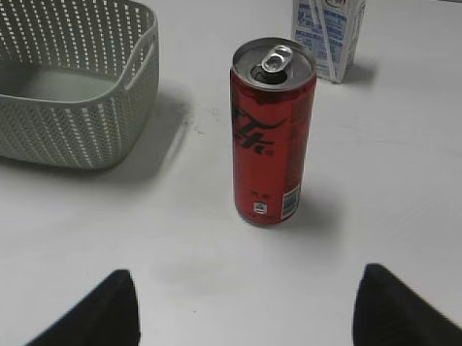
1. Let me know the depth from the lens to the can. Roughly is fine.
~291 mm.
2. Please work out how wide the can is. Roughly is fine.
~50 mm.
